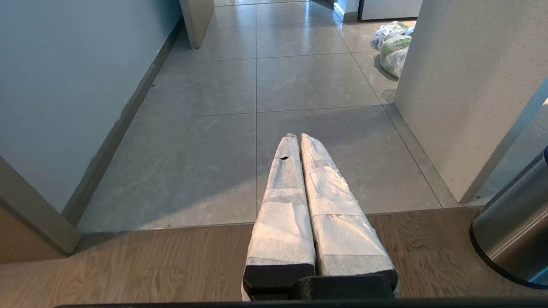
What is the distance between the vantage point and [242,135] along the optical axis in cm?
122.2

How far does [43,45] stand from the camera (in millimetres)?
830

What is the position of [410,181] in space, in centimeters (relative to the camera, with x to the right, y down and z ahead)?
(49.5, 7.9, 99.0)

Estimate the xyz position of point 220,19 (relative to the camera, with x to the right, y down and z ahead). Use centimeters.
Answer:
(-44.4, -119.9, 236.9)

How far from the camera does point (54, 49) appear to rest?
0.87 metres

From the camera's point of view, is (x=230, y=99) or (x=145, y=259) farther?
(x=230, y=99)

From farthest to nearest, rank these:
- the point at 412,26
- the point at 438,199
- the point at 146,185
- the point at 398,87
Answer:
the point at 412,26
the point at 398,87
the point at 146,185
the point at 438,199

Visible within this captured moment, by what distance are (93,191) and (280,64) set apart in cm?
121.1

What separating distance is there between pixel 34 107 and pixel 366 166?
1081 millimetres

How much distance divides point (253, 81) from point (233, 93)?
15.1 centimetres

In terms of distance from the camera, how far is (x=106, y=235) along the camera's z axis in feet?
2.89

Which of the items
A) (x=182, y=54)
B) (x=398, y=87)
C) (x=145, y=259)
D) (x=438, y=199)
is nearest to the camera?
(x=145, y=259)

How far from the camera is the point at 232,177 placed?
1.04 metres

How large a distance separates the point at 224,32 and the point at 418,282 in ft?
6.75

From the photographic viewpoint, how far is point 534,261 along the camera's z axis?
0.66 meters

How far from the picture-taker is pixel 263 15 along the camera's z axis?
239.8 centimetres

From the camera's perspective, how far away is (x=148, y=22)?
5.315 feet

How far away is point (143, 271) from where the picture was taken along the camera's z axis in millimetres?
793

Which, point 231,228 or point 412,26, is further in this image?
point 412,26

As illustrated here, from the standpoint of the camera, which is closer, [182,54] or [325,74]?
[325,74]

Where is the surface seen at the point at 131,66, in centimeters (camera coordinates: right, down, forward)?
(-70.4, -46.1, 138.0)

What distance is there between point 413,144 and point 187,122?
1.00m

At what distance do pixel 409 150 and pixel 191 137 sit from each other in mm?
917
